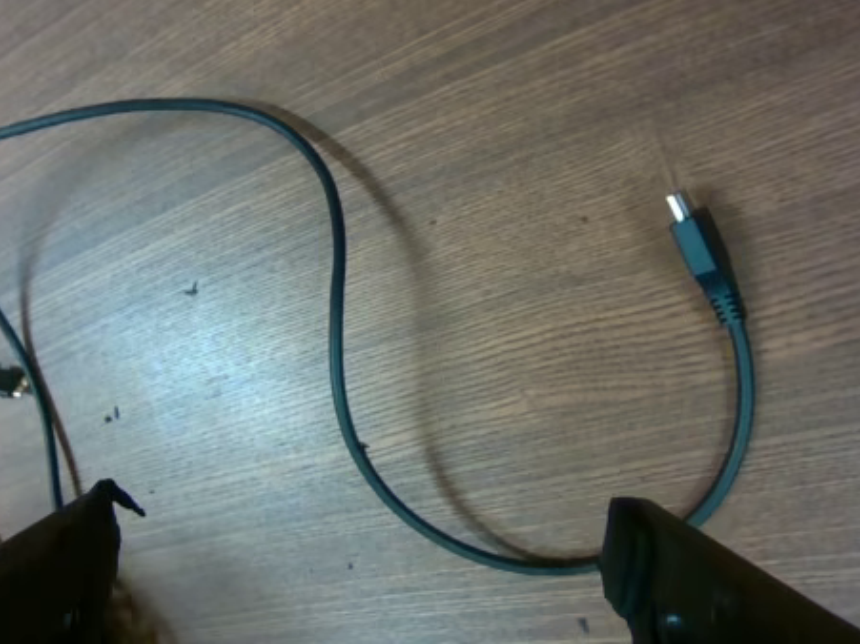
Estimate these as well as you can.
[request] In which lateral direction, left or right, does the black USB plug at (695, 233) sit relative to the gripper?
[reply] right
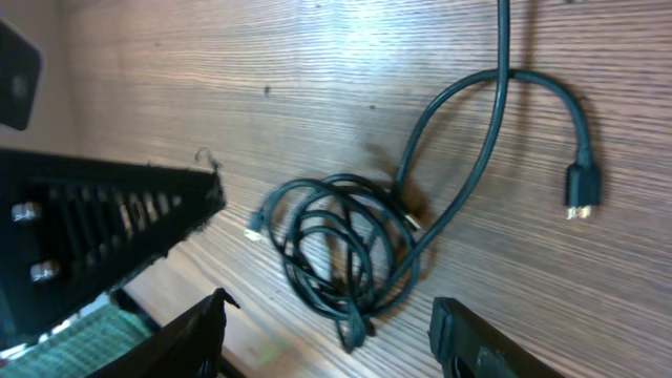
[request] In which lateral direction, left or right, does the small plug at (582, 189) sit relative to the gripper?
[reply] right
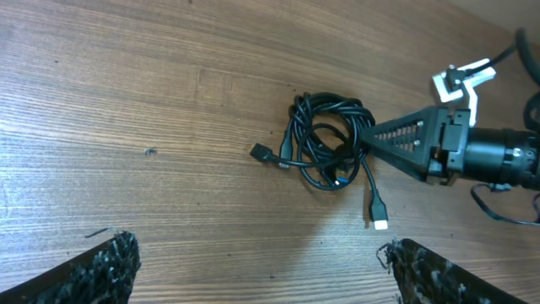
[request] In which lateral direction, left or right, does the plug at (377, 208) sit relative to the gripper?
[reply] right
